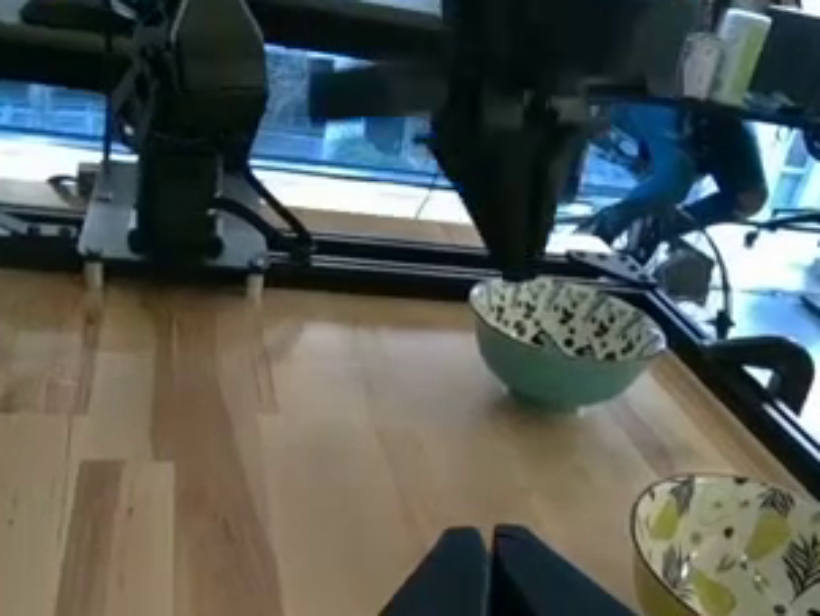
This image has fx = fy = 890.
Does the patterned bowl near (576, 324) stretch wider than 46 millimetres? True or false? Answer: true
